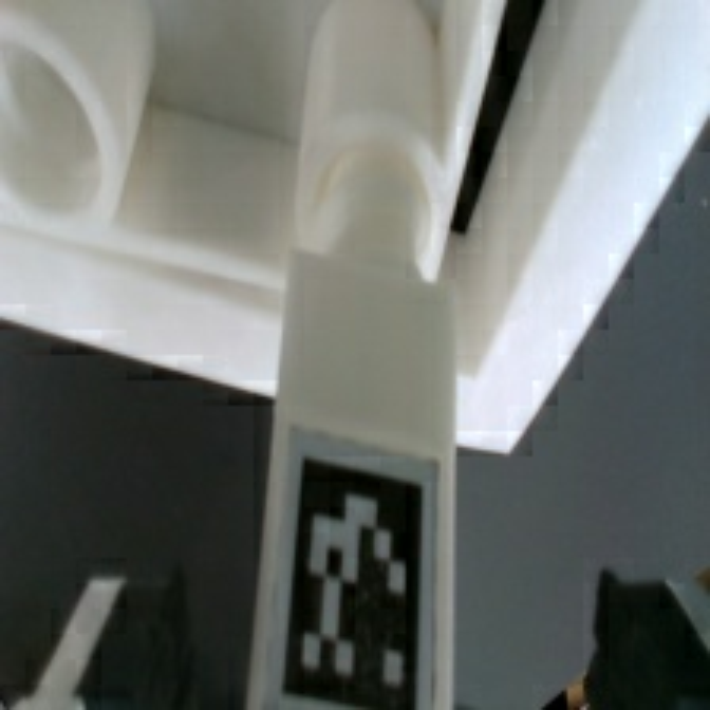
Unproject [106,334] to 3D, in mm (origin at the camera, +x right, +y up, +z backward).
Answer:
(-63, 2, -125)

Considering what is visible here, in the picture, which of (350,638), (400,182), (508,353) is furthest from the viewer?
(508,353)

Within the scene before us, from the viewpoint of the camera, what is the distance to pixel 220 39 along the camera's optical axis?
11.8 centimetres

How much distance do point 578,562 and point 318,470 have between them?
0.681ft

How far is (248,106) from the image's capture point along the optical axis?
12.6 centimetres

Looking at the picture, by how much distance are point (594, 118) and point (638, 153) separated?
0.010 meters

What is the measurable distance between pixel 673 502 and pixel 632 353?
0.237 feet

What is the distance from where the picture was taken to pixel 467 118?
0.095 m

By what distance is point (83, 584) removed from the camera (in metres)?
0.284

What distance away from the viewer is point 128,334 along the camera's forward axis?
125 millimetres

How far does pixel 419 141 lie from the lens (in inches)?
3.84

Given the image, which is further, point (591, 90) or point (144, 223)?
point (144, 223)

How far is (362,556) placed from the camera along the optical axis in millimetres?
79

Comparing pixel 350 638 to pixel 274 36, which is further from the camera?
pixel 274 36

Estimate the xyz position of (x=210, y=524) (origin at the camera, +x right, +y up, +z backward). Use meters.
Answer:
(-0.072, -0.048, -0.243)

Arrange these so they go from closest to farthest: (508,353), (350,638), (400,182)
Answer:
(350,638) → (400,182) → (508,353)

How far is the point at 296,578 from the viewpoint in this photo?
0.077 metres

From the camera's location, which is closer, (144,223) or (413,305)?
(413,305)

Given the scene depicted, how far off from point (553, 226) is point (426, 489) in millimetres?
47

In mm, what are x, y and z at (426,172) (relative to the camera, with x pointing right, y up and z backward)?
(13, 20, -100)

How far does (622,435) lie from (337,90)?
15.0 centimetres

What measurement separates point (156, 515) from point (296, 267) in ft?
0.605

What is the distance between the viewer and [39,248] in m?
0.112
